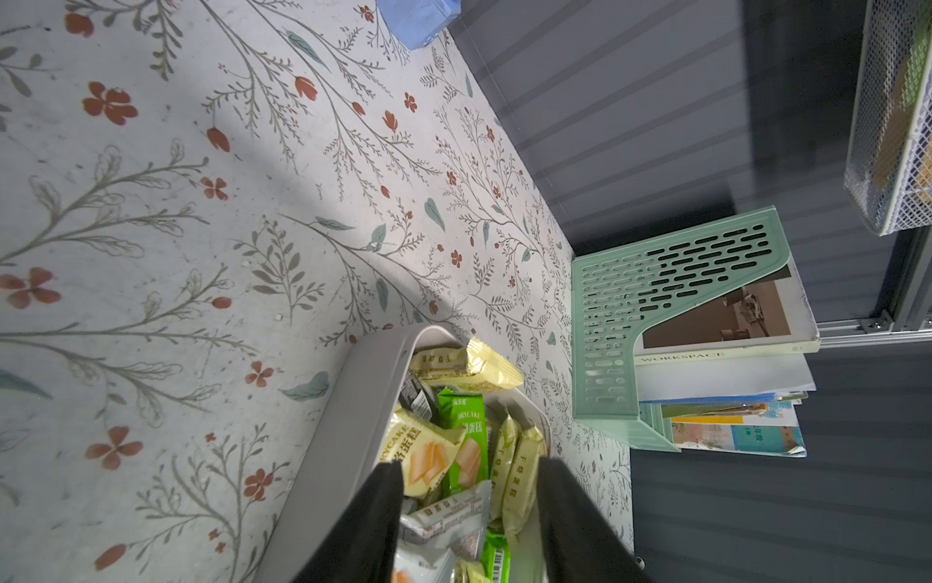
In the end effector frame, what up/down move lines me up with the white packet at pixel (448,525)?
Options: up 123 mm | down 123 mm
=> down 123 mm
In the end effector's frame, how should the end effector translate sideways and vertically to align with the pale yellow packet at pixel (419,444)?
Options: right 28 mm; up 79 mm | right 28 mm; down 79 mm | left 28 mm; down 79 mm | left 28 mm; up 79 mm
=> left 28 mm; down 79 mm
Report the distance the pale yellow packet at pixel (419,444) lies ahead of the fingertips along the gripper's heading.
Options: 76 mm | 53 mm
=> 76 mm
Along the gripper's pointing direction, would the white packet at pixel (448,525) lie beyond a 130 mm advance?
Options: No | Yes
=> No
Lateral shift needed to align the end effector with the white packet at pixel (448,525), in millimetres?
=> Left 10 mm.
